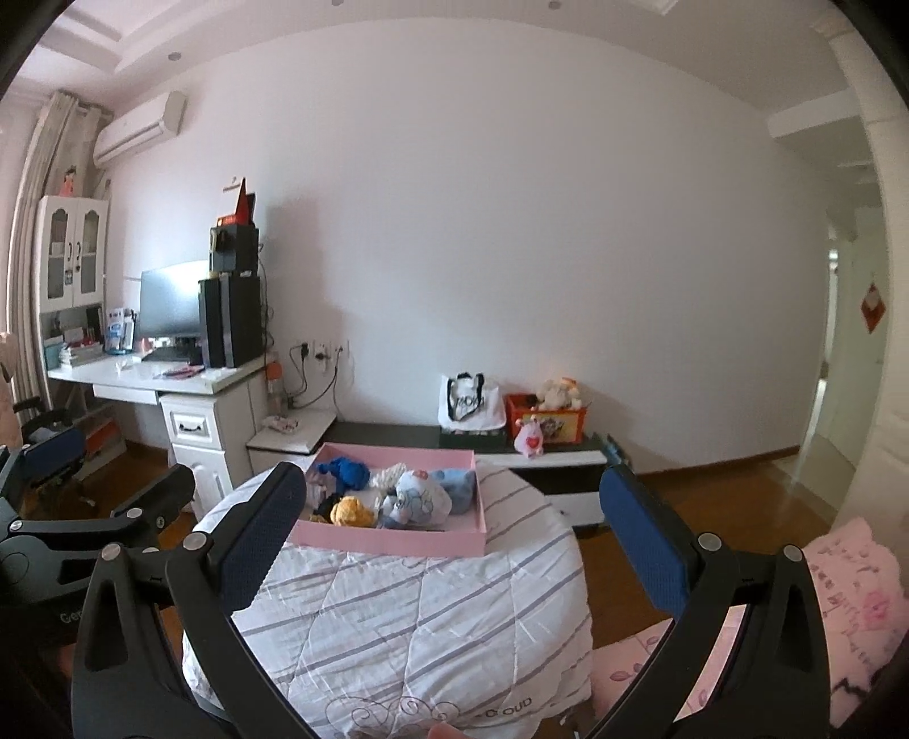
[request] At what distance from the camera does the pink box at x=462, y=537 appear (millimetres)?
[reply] 434 mm, roughly.
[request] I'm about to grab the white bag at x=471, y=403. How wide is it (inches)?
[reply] 11.8 in, roughly.
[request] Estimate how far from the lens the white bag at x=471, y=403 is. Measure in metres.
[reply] The depth is 1.562 m.
